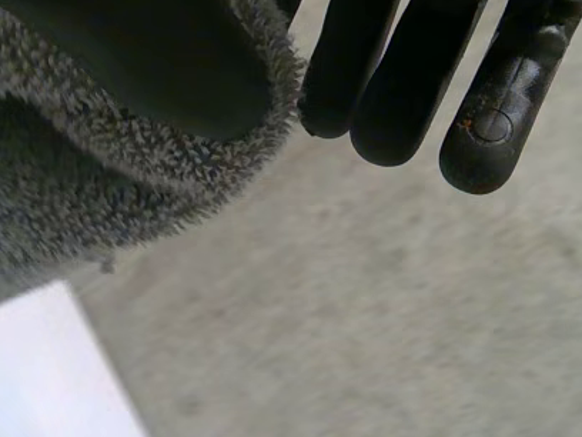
**Question:** How far does the camera sit from the spot at [117, 352] in inches? Answer in JSON.
**Answer:** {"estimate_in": 30.5}

**Question:** What's the depth to the spot at [557, 193] in inches? Answer in JSON.
**Answer:** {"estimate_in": 25.4}

**Question:** How far is the spot at [276, 197] from where the picture was taken in inches? Answer in JSON.
**Answer:** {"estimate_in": 29.0}

